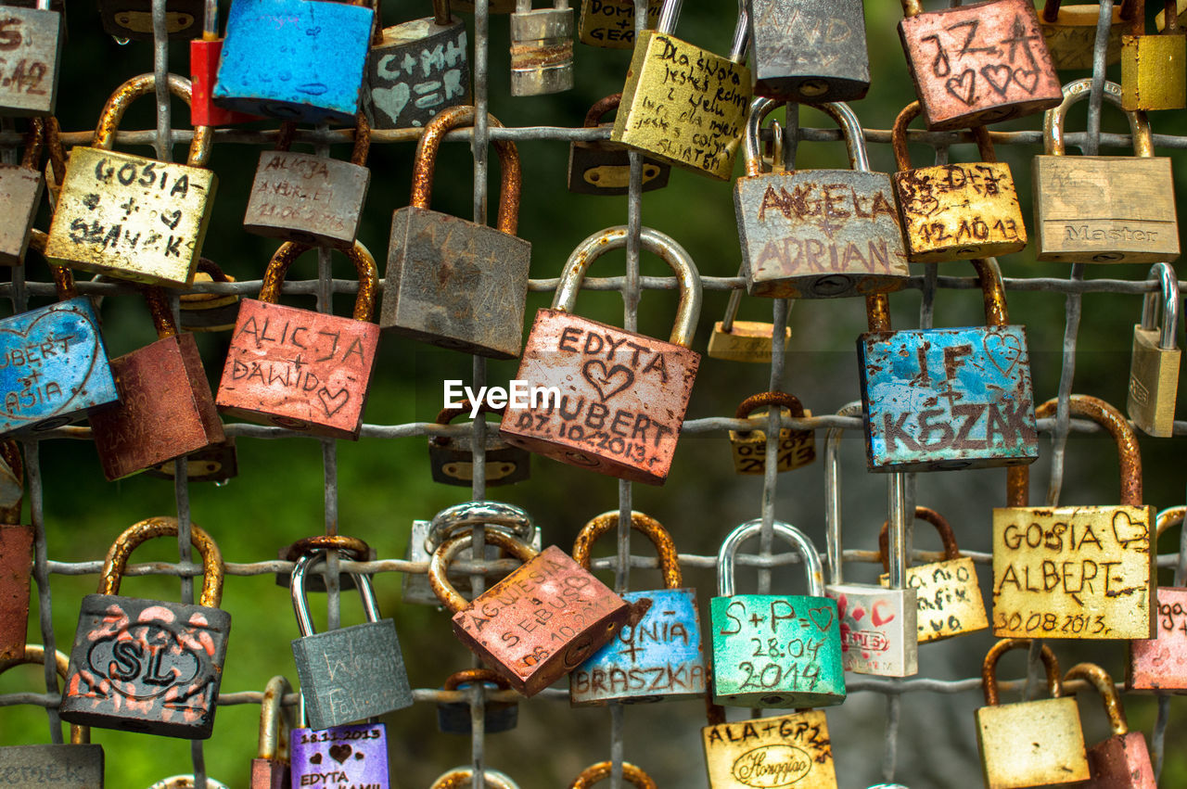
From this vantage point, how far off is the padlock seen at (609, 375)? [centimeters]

The distance between the lens and the padlock seen at (609, 375) is 47.9 cm.

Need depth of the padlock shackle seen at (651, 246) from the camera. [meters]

The padlock shackle seen at (651, 246) sits 0.507 m from the camera.

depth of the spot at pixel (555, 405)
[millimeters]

In camera coordinates, the spot at pixel (555, 405) has a depth of 475 mm.

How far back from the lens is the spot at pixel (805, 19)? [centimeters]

In this image, the depth of the spot at pixel (805, 19) is roughly 47.1 cm.

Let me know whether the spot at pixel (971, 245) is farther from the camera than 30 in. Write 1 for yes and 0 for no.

0

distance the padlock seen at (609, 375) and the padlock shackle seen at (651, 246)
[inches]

Straight-line distance, the padlock seen at (609, 375) to the padlock shackle seen at (651, 246): 2.1 in.

